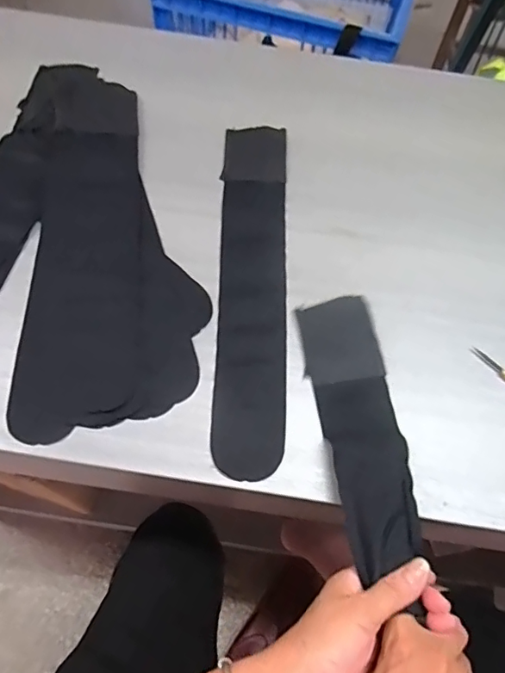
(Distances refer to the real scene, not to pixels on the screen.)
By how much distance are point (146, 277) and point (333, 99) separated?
0.357m

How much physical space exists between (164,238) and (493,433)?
0.379m

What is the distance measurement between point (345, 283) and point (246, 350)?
0.131m

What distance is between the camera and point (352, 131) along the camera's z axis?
2.085ft

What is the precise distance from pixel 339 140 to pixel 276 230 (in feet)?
0.544

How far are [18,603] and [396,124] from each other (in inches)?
43.30

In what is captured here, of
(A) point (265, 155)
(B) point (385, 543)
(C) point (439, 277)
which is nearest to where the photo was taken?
(B) point (385, 543)

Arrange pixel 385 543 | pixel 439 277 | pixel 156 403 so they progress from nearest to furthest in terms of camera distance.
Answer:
pixel 385 543 → pixel 156 403 → pixel 439 277

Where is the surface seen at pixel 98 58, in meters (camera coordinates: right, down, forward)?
(-0.201, -0.364, 0.655)

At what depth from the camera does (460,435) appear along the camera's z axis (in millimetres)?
457

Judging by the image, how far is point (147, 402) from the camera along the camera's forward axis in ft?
1.498

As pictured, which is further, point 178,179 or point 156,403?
point 178,179

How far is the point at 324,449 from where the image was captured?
1.473 feet

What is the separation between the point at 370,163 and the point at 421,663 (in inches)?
20.34

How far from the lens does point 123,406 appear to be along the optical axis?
0.453 m

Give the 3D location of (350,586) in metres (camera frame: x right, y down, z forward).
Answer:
(0.071, 0.181, 0.364)

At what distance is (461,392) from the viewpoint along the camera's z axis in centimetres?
47.5

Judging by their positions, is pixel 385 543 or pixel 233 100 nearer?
pixel 385 543

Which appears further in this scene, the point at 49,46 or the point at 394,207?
the point at 49,46

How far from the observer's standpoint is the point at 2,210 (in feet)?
1.761

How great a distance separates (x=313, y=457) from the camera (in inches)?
17.52

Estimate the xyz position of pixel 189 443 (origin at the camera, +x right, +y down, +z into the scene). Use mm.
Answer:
(-56, 95, 445)

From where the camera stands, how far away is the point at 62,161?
0.572 metres
